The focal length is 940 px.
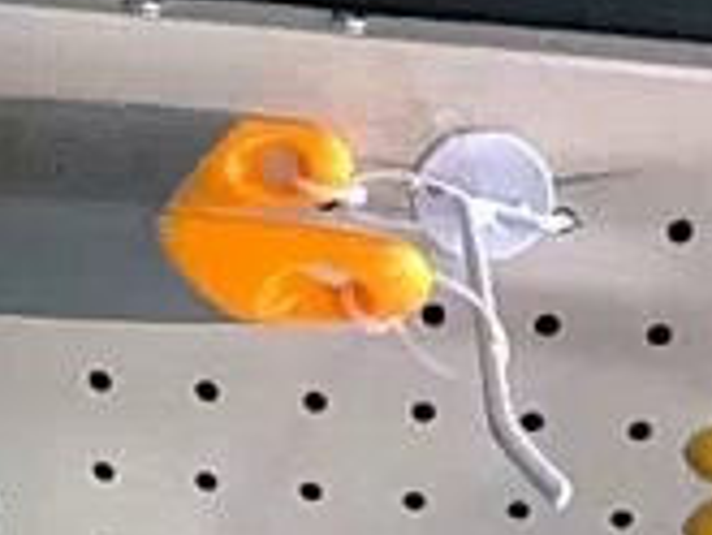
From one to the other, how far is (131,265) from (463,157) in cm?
9.2

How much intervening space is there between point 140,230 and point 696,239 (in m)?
0.139

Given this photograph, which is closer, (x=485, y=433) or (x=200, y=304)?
(x=200, y=304)

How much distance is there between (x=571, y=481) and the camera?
25.7 centimetres

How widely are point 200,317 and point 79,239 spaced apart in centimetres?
2.3

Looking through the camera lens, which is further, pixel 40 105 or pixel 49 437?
pixel 49 437

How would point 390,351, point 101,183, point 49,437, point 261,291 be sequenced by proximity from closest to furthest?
1. point 261,291
2. point 101,183
3. point 390,351
4. point 49,437

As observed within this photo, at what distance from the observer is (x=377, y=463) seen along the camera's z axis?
0.855 feet

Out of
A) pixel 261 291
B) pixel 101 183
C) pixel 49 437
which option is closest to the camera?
pixel 261 291

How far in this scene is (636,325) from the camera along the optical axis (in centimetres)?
23.6

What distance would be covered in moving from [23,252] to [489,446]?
0.142 meters

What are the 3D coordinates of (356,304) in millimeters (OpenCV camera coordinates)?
(0, 6, 156)

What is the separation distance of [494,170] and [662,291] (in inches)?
2.15

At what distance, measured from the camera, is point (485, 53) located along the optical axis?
21.2 cm

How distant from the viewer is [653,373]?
24.1cm

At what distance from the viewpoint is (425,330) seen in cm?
24.2

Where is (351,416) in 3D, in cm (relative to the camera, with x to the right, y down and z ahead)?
(-0.1, 4.0, 25.5)

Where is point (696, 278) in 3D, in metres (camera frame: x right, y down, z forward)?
(0.086, 0.003, 0.229)

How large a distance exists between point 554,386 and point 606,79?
8.2cm

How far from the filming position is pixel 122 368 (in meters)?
0.255

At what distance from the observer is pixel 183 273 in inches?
6.08

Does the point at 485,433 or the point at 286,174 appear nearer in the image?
the point at 286,174

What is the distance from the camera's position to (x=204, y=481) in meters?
0.269
